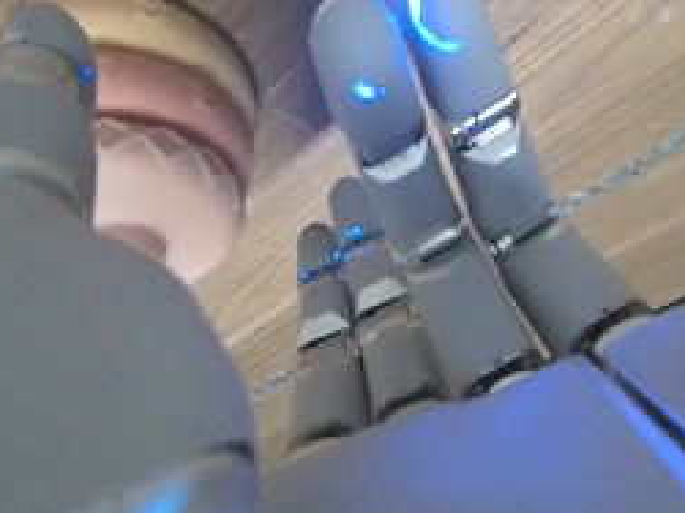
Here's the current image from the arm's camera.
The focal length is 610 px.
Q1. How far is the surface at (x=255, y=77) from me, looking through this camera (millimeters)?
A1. 212 millimeters

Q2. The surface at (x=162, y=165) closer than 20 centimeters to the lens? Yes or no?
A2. Yes

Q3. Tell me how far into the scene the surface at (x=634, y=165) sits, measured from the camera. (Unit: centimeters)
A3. 30.8 centimeters

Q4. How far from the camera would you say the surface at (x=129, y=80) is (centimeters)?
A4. 16.8 centimeters

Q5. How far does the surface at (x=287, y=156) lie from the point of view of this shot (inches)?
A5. 9.9 inches

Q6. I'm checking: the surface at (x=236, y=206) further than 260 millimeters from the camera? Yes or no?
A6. No

